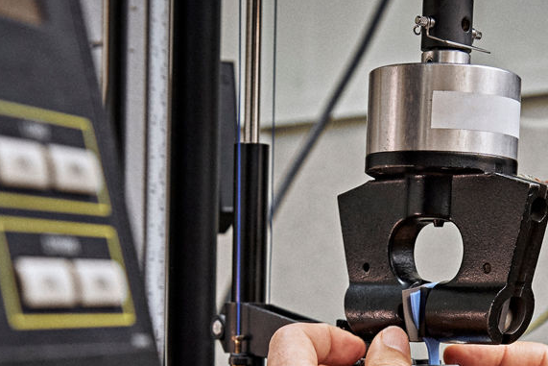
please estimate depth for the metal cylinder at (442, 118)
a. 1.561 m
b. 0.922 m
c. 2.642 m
b
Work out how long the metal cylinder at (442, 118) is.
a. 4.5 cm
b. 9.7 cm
b
